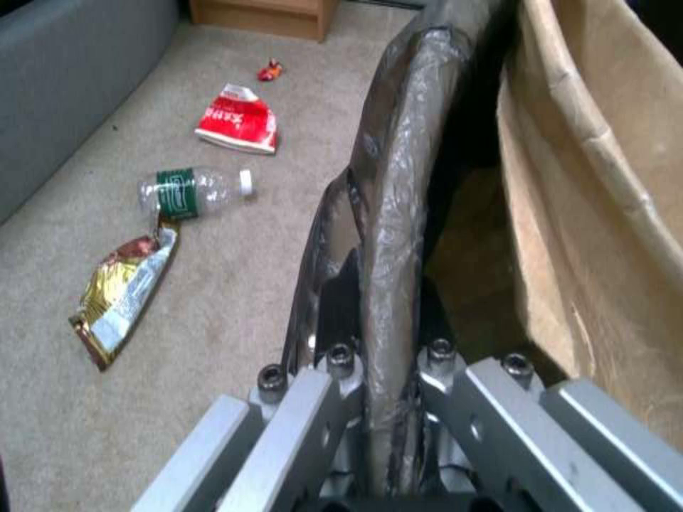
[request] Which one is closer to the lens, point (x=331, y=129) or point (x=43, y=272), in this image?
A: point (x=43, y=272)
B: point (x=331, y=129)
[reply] A: point (x=43, y=272)
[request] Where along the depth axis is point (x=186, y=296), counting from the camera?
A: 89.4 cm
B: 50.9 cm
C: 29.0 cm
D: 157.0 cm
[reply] B: 50.9 cm
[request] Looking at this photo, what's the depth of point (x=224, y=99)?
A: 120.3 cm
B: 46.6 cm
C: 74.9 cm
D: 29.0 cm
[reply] C: 74.9 cm
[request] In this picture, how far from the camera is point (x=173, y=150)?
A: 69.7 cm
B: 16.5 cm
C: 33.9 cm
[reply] A: 69.7 cm
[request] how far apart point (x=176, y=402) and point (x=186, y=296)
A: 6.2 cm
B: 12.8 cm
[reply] B: 12.8 cm
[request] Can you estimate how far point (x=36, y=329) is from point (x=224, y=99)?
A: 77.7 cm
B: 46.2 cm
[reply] B: 46.2 cm
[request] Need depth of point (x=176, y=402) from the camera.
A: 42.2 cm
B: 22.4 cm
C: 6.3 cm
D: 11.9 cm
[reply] A: 42.2 cm
